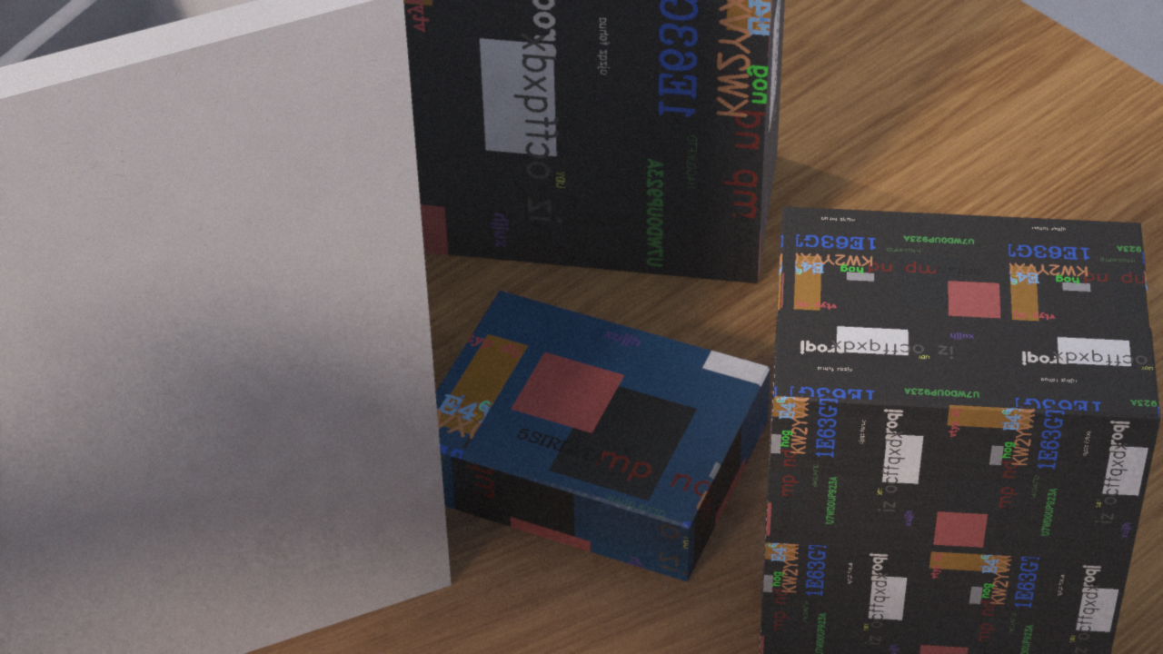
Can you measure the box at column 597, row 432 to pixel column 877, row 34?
roughly 24.5 centimetres
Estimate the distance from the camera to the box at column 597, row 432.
roughly 76.8 centimetres
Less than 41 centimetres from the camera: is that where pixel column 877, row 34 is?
no
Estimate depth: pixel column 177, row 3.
roughly 85.8 centimetres
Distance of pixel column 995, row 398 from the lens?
roughly 60.7 centimetres
